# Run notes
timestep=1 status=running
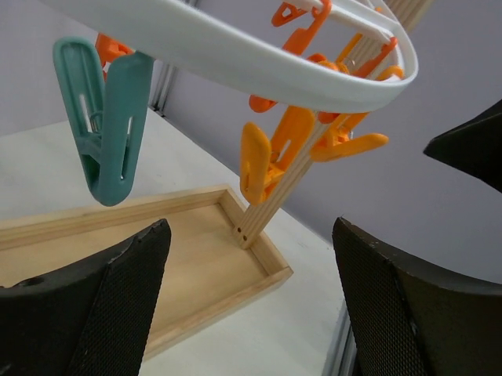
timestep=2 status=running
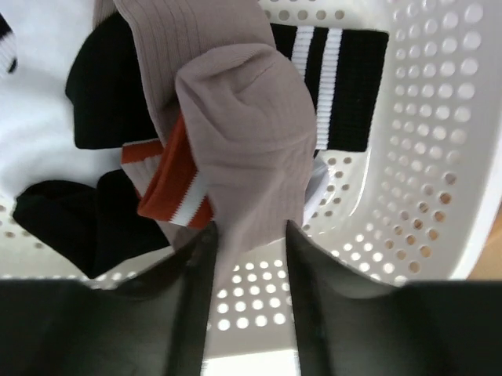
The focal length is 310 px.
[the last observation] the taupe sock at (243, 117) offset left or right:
left by 3 mm
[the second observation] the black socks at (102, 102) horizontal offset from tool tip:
left by 80 mm
